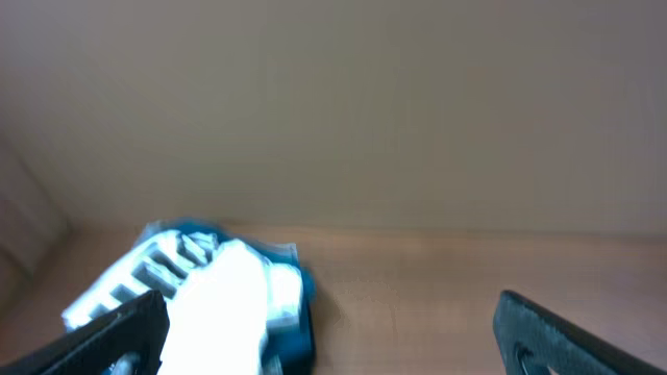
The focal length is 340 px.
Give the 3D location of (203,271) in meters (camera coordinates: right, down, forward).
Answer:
(-0.158, 0.100, 0.409)

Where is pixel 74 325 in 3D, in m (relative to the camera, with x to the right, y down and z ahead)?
(-0.288, 0.152, 0.372)

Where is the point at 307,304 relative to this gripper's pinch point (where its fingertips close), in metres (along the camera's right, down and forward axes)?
(-0.039, 0.148, 0.433)

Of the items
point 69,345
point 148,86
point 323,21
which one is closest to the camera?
point 69,345

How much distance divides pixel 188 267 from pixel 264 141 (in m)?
0.20

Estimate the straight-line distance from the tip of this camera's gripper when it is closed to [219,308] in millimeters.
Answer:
323

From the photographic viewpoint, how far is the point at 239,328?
363 mm

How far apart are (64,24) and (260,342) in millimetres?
430

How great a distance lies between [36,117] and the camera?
0.49m

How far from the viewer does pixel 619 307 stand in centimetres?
51.8

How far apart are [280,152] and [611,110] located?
0.45m

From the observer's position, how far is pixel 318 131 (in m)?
0.48

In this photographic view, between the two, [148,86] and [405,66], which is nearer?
[405,66]

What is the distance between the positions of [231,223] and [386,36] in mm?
427

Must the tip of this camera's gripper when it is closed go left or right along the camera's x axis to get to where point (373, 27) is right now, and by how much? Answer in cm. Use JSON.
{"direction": "right", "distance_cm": 4.6}

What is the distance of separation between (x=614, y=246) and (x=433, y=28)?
53.4cm

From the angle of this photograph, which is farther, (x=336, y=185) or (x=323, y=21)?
(x=336, y=185)

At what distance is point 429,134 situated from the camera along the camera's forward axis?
1.553 ft

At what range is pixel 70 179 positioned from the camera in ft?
1.89

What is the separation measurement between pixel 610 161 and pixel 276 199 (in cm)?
51.6

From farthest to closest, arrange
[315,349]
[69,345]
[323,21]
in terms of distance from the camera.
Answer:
[315,349] > [323,21] > [69,345]

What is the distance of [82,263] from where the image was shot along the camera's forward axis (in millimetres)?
594

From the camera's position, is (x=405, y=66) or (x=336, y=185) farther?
(x=336, y=185)

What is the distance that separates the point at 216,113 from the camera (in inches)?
18.37

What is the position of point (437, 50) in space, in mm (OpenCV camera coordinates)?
(120, -161, 392)

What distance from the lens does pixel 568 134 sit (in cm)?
46.3

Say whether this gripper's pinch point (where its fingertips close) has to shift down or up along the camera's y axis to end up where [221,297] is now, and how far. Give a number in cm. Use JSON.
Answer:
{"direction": "down", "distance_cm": 9.1}
